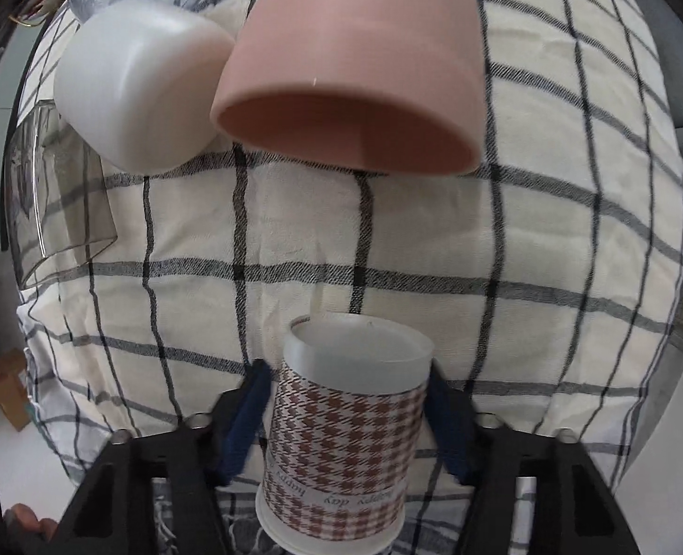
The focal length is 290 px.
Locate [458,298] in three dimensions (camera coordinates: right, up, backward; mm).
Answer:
(50, -9, -117)

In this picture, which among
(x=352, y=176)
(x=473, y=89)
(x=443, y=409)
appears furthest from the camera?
(x=352, y=176)

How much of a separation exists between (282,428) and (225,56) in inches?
4.88

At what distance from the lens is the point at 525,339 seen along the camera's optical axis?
0.387 ft

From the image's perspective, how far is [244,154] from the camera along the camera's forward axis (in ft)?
0.359

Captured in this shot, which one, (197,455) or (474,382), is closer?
(197,455)

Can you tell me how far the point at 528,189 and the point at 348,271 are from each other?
8.7 centimetres

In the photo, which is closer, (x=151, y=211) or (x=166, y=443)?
(x=166, y=443)

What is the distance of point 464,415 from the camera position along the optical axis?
0.077 meters

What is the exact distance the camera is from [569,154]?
0.094 m

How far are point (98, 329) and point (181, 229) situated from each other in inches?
4.39

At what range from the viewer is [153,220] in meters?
0.121

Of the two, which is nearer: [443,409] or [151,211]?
[443,409]

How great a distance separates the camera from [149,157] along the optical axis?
0.253 ft

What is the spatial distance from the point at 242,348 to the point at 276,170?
8.4cm

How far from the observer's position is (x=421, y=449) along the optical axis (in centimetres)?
14.0

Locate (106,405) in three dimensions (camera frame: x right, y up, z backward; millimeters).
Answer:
(-196, -103, -162)

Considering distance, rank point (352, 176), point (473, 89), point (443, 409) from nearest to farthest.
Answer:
point (473, 89), point (443, 409), point (352, 176)

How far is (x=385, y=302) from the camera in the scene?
0.394 feet

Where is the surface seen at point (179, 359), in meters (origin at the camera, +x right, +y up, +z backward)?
(-0.091, -0.045, -0.139)

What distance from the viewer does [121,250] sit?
12.7 cm

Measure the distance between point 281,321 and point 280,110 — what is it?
8.8 centimetres

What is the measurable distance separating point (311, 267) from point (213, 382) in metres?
0.087
